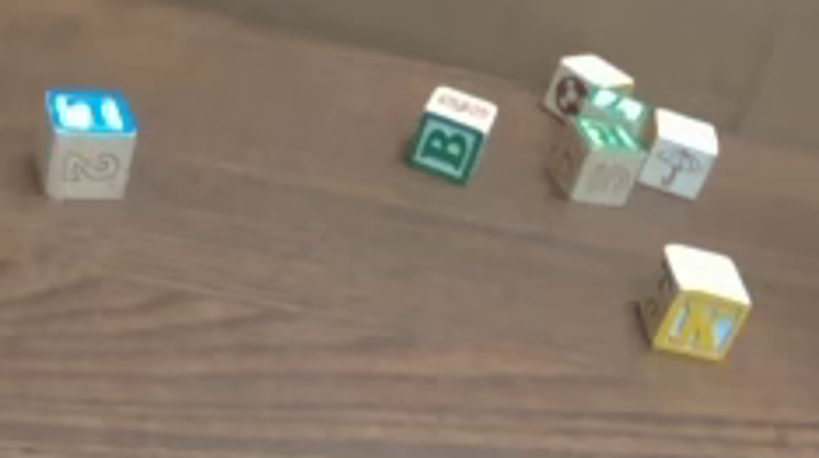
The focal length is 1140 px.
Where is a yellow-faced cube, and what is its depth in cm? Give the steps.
Pixel: (694, 309)
Edges: (674, 352), (718, 257)
Size in the image = √((718 − 674)² + (352 − 257)²) = 105 px
Physical size ≈ 4.1 cm
Distance = focal length × physical size / size in the image = 1140 × 4.1 / 105 = 44.5 cm
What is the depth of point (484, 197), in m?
0.514
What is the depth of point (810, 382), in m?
0.453
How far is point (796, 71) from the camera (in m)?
0.642
